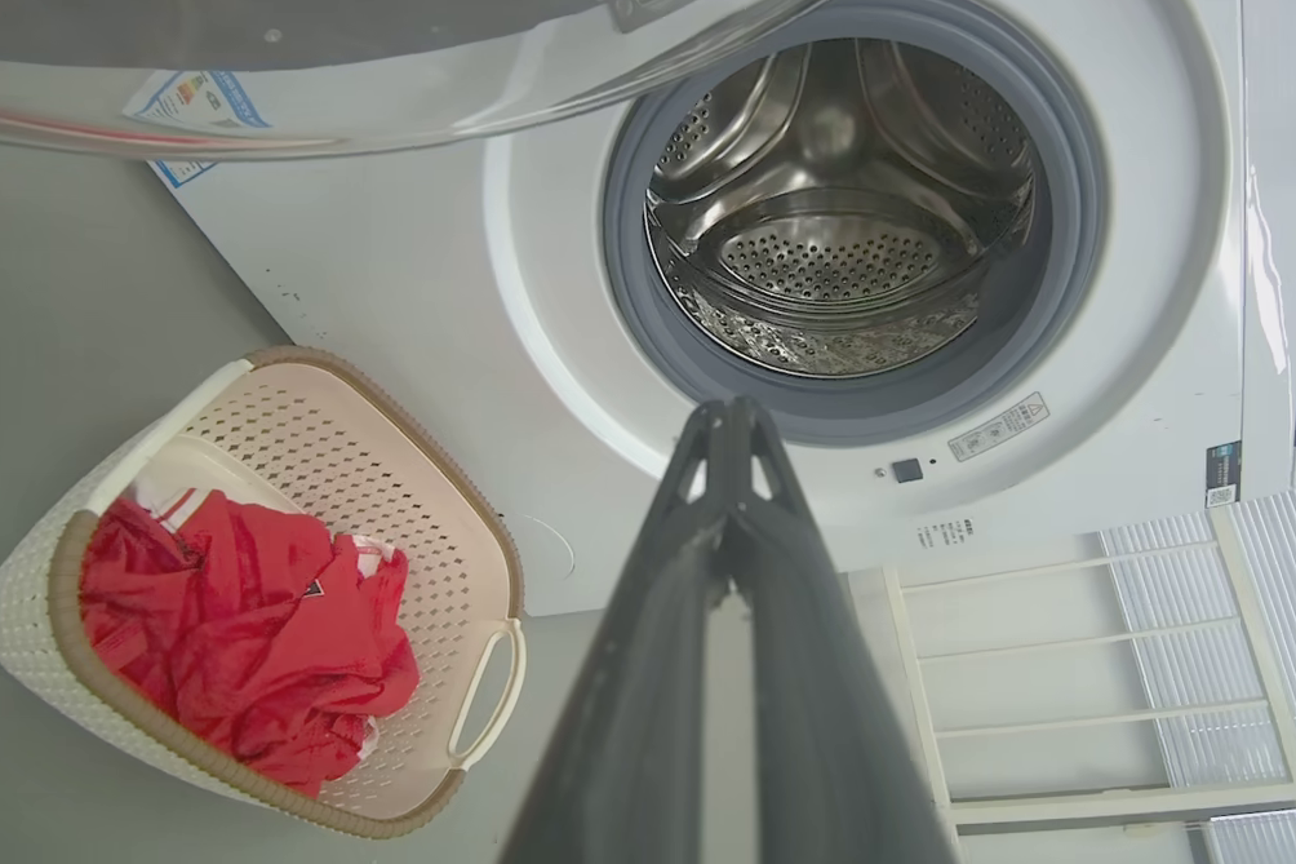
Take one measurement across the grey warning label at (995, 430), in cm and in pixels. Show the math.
Real size: about 8.1 cm
Endpoints: (954, 454), (1043, 403)
Size in pixels = sqrt((1043 - 954)^2 + (454 - 403)^2) = 103 px
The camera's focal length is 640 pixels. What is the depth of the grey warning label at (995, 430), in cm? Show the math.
Distance from the camera = focal length * real size / size in pixels = 640 * 8.1 / 103 = 50.3 cm
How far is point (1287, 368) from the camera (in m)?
0.443
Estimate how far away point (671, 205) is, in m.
0.853
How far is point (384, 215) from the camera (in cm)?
46.3
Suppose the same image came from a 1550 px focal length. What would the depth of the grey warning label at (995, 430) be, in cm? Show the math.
Distance from the camera = focal length * real size / size in pixels = 1550 * 8.1 / 103 = 121.9 cm
